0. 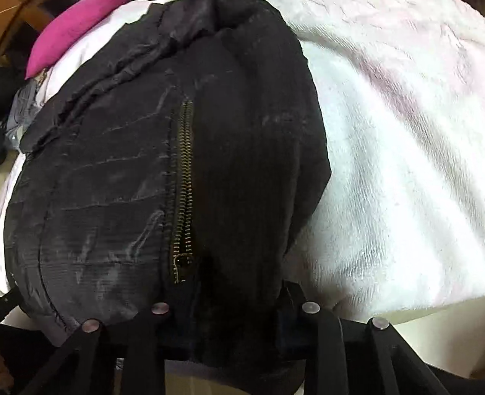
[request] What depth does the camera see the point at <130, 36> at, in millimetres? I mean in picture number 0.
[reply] 216 millimetres
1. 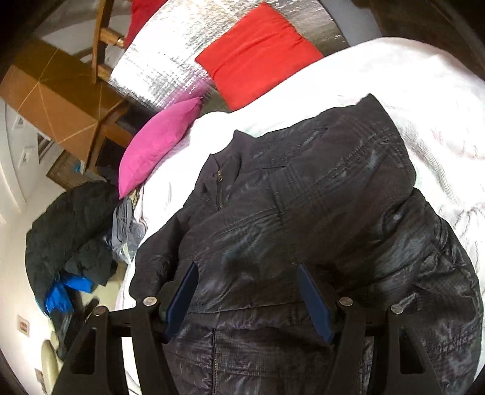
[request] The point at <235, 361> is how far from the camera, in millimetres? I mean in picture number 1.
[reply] 153 millimetres
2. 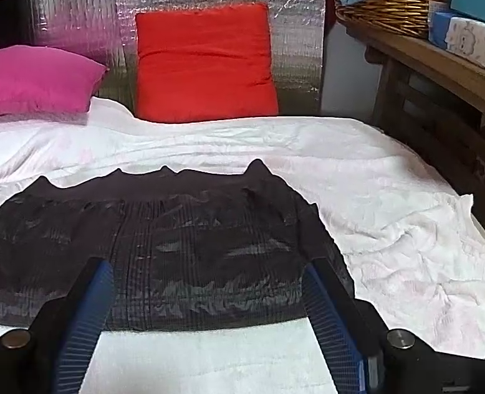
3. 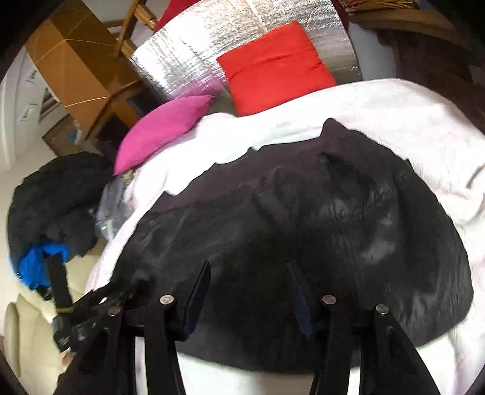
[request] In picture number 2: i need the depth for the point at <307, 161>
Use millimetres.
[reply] 778 millimetres
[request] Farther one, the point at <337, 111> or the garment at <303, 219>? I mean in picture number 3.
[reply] the point at <337, 111>
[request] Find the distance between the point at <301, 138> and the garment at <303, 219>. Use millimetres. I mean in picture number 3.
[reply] 235 millimetres
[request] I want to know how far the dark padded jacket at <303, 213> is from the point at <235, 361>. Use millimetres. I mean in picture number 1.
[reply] 172 millimetres
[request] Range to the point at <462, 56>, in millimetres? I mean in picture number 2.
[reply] 631 millimetres
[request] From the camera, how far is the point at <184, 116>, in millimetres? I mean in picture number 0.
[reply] 167 millimetres
